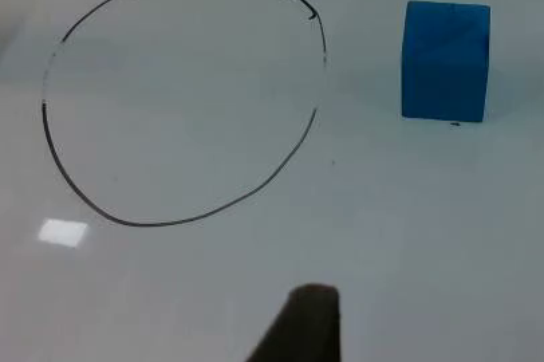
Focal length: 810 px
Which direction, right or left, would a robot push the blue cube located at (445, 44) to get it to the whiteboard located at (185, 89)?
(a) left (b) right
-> (a) left
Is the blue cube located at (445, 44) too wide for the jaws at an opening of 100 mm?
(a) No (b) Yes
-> (a) No
